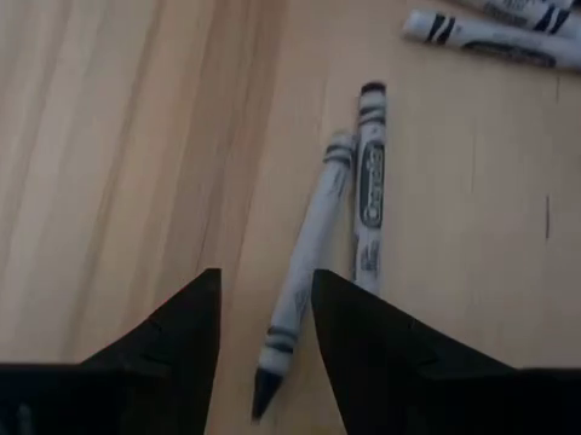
Is the grey crayon @ (370,156) higher or lower than the gripper's aim point in the wrist camera, and by what distance?
1) down 3.2 cm
2) up 3.2 cm
2
Is the silvery-grey crayon @ (551,52) higher or lower than the gripper's aim point in the wrist camera, and by what distance?
1) up 6.4 cm
2) down 6.4 cm
1
Tell me whether the jaws would still fall short of the grey crayon @ (370,156) once pushed 5.4 cm along their axis.
1) No
2) Yes
1
How far to the left or right of where the gripper is pointing is the silvery-grey crayon @ (551,52)?
1) right 9.2 cm
2) left 9.2 cm
1
How much further along its pointing direction must the tool tip go to reach the level of the silvery-grey crayon @ (551,52)?
1) 2.4 cm
2) 4.1 cm
2
Lateral shift needed to align the end effector with the grey crayon @ (370,156)?
1) right 3.3 cm
2) left 3.3 cm
1
